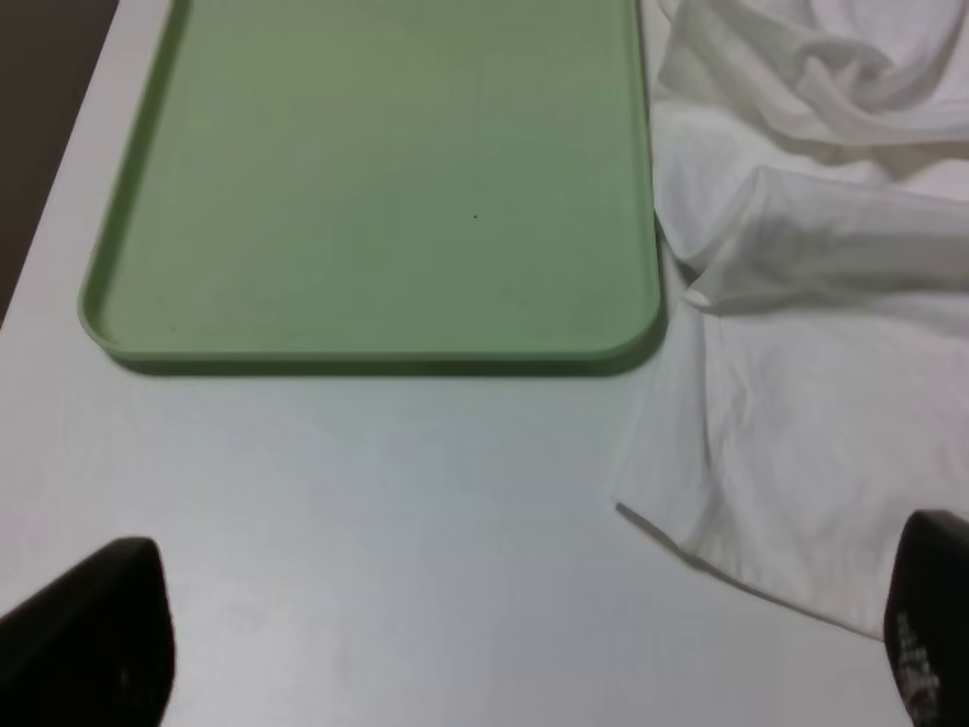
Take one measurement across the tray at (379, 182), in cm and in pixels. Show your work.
Real span ≈ 26.6 cm
Opposite edges: (115, 187), (651, 187)
Span in the image = 651 - 115 = 536 px
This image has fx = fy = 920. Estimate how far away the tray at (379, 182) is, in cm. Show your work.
Depth = focal length × real span / span in the image = 920 × 26.6 / 536 = 45.7 cm
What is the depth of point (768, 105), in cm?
47.4
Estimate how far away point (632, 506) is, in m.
0.372
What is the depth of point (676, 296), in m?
0.424
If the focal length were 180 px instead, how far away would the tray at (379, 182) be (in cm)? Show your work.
Depth = focal length × real span / span in the image = 180 × 26.6 / 536 = 8.9 cm
